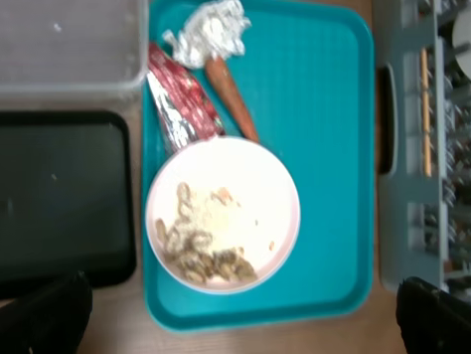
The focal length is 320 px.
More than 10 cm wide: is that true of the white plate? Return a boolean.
True
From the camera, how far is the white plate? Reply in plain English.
About 39.7 cm from the camera.
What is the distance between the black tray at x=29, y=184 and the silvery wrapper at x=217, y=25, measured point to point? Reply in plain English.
roughly 27.4 cm
